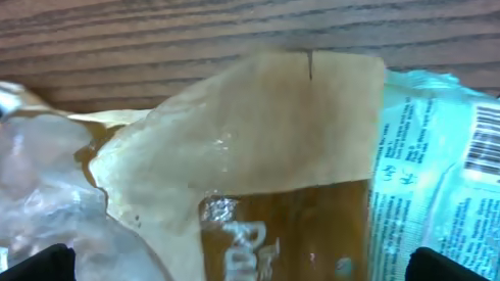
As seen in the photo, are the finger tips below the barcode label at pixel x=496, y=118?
yes
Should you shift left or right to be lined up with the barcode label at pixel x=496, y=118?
right
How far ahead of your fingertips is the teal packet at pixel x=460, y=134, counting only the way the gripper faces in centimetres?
3.8 centimetres
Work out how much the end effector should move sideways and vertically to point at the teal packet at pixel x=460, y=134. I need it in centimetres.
7.6 centimetres to the right, then 2.4 centimetres up
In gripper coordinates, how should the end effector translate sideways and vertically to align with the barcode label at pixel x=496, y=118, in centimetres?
8.8 centimetres to the right, then 3.0 centimetres up
